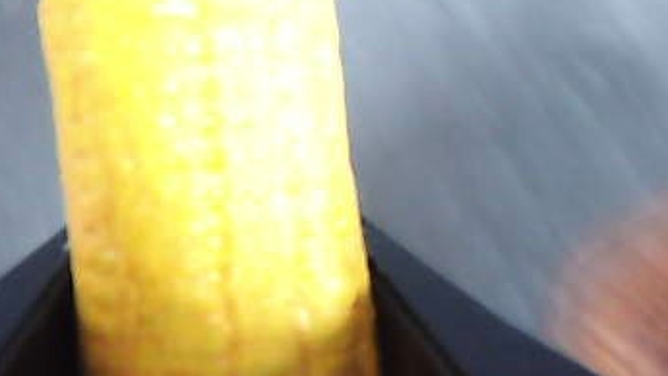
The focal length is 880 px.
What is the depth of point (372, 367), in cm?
11.2
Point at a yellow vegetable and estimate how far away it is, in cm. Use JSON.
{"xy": [188, 12], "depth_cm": 10.2}
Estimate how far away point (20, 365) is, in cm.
10.5
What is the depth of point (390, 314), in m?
0.11
